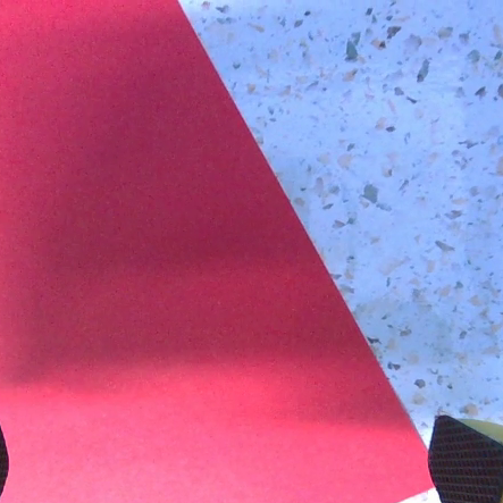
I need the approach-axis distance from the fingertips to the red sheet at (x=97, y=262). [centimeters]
approx. 3.1 centimeters
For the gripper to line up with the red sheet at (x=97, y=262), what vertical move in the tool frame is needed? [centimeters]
up by 2.7 centimeters
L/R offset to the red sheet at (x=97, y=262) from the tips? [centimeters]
left by 3.0 centimeters
